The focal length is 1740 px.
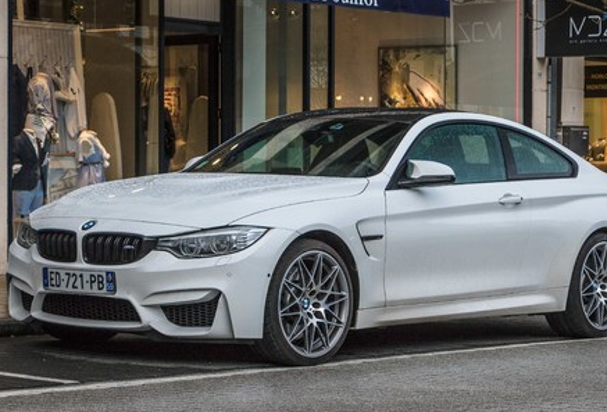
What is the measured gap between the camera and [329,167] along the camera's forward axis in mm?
11116

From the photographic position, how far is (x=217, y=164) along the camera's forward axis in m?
11.7

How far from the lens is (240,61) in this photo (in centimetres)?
1961

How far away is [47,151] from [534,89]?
7.05 metres

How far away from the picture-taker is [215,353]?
36.1 ft

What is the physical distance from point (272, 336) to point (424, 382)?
3.20 ft

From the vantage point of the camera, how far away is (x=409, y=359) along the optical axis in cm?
1080

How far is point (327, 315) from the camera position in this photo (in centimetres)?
1043

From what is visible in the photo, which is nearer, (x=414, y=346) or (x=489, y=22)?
(x=414, y=346)

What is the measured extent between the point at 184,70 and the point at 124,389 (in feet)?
33.5

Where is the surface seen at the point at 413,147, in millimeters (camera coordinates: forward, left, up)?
(11313, -712, 379)

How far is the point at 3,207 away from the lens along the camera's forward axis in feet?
55.1

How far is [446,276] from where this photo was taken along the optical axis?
11.3m

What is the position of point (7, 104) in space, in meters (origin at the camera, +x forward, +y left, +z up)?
(16.79, 2.83, 0.97)

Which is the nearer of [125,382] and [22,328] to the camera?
[125,382]

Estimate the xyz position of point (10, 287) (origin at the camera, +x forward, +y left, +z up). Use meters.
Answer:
(10.92, 1.83, -0.51)

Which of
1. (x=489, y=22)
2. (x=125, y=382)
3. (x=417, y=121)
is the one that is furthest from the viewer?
(x=489, y=22)

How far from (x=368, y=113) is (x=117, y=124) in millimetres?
6928

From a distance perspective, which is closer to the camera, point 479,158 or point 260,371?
point 260,371

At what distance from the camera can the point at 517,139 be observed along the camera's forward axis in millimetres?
12228

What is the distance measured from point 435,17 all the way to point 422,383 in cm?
1209

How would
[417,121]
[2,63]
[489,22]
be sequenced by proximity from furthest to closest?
[489,22] → [2,63] → [417,121]

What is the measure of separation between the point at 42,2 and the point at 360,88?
15.4 feet
